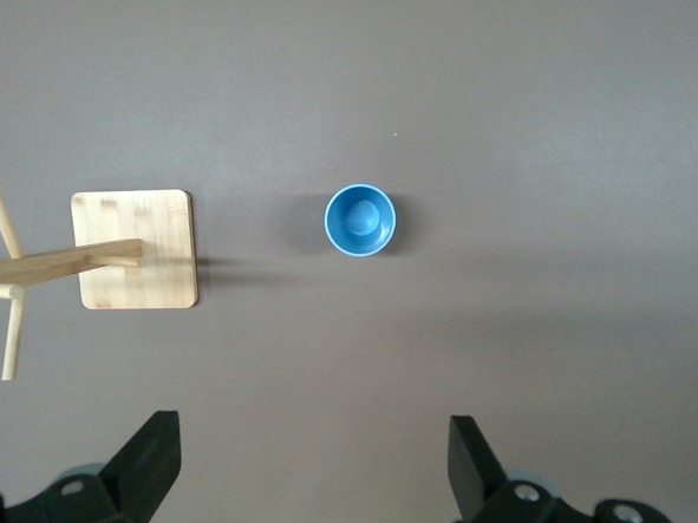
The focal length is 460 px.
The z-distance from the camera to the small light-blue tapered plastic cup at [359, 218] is twenty-three inches.
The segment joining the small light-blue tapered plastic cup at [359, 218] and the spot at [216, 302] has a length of nine inches.
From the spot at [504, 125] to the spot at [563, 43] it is five inches.
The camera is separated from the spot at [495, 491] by four inches.
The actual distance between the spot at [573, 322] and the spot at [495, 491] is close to twenty-two inches.
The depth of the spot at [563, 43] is twenty-two inches.
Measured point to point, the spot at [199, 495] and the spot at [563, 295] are twenty-three inches apart.
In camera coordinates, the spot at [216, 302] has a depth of twenty-four inches.
